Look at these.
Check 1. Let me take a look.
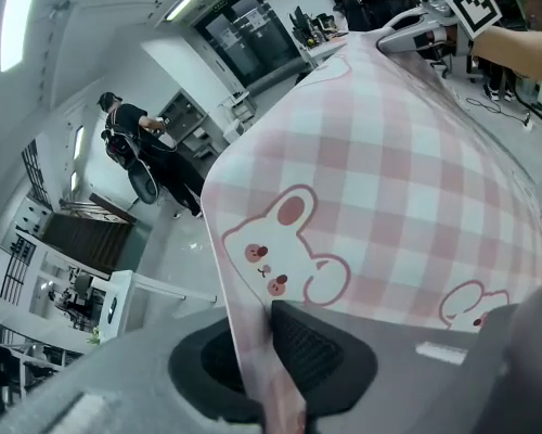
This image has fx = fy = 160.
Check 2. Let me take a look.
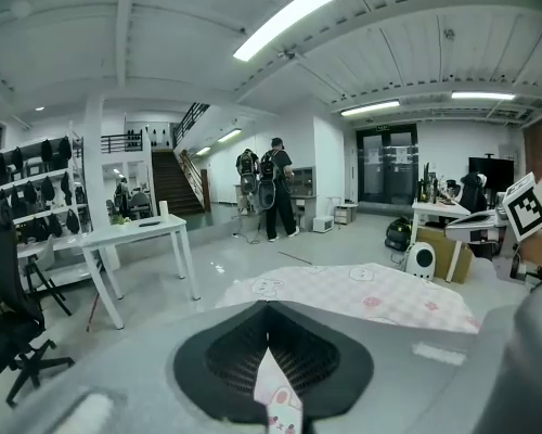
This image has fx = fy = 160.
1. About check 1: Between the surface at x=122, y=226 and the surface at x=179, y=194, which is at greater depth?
surface at x=122, y=226
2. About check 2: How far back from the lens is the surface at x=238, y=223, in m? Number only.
3.25
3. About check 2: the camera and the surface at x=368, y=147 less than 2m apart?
no
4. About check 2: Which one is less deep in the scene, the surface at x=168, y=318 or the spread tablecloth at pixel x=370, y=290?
spread tablecloth at pixel x=370, y=290
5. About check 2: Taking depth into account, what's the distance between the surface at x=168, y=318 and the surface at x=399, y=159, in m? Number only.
5.86
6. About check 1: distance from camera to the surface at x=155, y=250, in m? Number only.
1.31
